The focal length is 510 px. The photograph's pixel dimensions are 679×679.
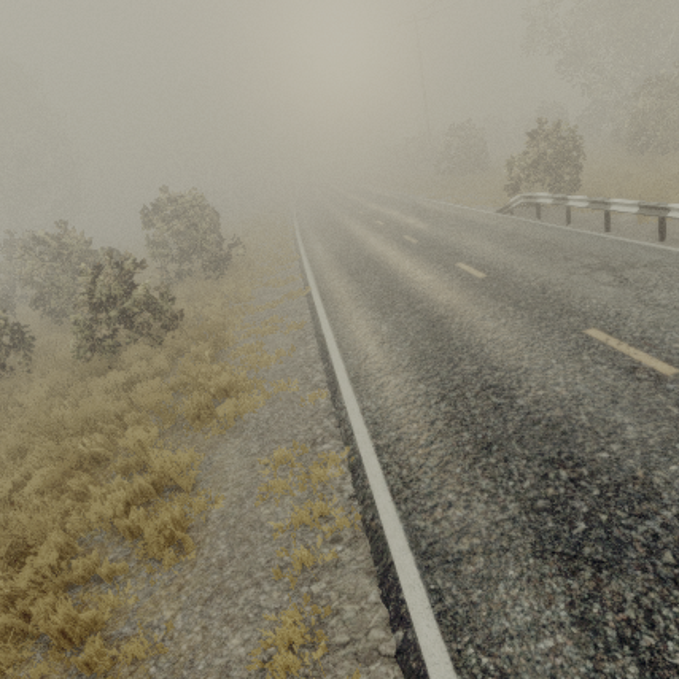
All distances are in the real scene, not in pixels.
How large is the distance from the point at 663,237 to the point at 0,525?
13532mm

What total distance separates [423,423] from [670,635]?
3.45 meters

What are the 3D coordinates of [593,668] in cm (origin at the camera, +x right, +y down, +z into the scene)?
(157, 202, 289)

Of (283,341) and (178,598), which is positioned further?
(283,341)

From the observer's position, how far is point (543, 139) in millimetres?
17571

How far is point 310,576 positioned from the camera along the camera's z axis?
449 cm

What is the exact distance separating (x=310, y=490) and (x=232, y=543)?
1.03 metres

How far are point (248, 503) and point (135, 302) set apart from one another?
7937 mm

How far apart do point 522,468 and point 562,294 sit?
16.8 ft

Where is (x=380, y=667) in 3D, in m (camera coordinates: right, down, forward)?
(0.30, 2.36, 3.45)

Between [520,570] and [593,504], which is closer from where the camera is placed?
[520,570]

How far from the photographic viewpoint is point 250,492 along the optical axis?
6029 mm

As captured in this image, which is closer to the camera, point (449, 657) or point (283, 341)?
point (449, 657)

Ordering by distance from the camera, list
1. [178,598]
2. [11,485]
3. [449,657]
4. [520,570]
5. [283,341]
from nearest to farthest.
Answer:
1. [449,657]
2. [520,570]
3. [178,598]
4. [11,485]
5. [283,341]

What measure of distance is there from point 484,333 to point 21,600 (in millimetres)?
6912

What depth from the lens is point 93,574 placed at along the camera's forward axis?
5295 mm

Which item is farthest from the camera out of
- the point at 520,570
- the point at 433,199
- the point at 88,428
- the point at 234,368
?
the point at 433,199

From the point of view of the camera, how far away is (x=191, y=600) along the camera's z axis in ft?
15.0

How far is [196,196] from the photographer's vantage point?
66.5 ft

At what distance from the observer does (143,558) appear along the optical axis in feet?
17.0

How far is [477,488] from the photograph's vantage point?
473 centimetres

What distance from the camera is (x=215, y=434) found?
7.72 m

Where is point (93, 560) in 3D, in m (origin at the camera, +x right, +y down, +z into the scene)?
(-2.62, 2.37, 5.35)
